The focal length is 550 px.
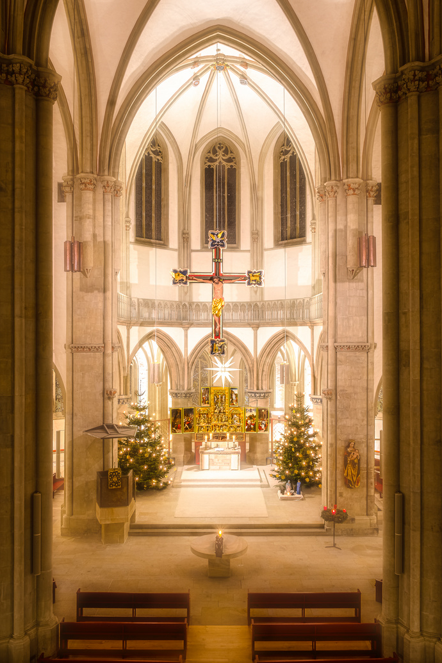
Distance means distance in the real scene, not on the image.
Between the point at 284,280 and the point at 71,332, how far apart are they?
33.3 ft

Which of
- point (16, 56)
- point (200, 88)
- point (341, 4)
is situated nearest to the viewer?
point (16, 56)

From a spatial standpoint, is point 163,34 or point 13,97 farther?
point 163,34

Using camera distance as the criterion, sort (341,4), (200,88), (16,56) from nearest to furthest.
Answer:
(16,56) < (341,4) < (200,88)

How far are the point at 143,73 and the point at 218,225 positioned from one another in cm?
893

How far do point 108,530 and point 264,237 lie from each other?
13.4 meters

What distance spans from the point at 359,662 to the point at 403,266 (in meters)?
5.03

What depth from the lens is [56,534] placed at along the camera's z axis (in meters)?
13.6

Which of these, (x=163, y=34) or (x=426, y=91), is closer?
(x=426, y=91)

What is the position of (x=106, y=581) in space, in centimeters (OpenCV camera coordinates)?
(-222, 484, 1072)

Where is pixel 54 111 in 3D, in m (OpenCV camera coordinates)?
(-4.69, -6.21, 15.53)

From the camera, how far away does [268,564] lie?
465 inches

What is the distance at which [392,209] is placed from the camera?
7774 mm

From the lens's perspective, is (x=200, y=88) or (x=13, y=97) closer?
(x=13, y=97)

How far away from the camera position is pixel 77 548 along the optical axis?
12663mm

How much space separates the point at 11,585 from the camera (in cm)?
725

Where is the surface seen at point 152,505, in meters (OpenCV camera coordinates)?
(-1.97, 4.95, 15.81)

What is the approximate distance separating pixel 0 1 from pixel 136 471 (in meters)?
12.6

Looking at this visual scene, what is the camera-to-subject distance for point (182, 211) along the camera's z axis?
22.4 m

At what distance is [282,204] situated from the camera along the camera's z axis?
22.1 meters

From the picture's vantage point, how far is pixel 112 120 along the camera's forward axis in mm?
13899

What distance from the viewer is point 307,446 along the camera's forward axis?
17.0 meters

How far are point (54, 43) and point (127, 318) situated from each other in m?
9.42
